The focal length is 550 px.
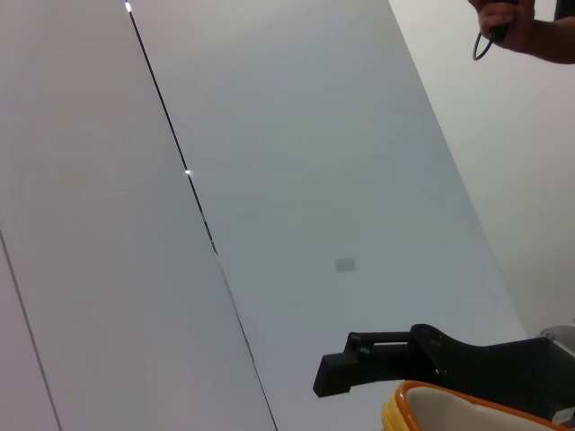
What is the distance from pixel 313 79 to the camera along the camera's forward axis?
84.4 centimetres

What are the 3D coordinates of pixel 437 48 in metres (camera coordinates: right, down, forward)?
(0.487, -0.531, 1.717)

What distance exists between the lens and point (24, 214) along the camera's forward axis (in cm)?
56.5

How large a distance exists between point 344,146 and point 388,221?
0.430 ft

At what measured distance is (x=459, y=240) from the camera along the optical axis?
30.77 inches

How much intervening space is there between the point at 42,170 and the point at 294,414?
0.524m

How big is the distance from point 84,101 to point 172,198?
192 mm

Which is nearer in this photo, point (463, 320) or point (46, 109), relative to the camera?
point (46, 109)

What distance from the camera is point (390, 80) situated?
810mm

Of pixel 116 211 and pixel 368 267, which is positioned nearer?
pixel 116 211

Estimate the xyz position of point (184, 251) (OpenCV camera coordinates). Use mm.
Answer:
(-144, 50, 816)

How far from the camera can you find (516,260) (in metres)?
1.608

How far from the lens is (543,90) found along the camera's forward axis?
1639mm

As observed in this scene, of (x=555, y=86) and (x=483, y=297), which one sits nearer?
(x=483, y=297)

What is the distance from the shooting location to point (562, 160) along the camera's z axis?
5.228ft

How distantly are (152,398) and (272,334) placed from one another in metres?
0.270

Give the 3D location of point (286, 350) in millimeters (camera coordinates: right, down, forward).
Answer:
(7, 210, 865)

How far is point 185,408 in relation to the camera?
27.07 inches

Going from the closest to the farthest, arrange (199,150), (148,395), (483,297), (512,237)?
1. (148,395)
2. (483,297)
3. (199,150)
4. (512,237)

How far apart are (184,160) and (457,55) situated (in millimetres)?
1132

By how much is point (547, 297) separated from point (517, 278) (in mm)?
101

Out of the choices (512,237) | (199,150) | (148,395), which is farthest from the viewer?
(512,237)

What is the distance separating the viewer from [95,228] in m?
0.656
